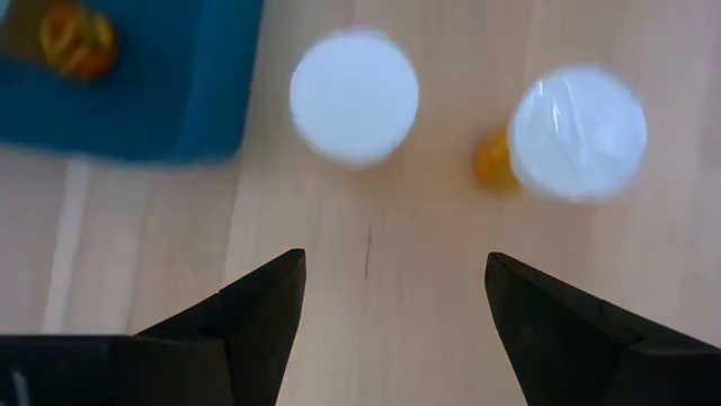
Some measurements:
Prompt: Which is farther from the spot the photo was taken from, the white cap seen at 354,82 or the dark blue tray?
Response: It's the dark blue tray.

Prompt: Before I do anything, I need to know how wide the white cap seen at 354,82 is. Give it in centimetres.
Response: I'd put it at 4 centimetres.

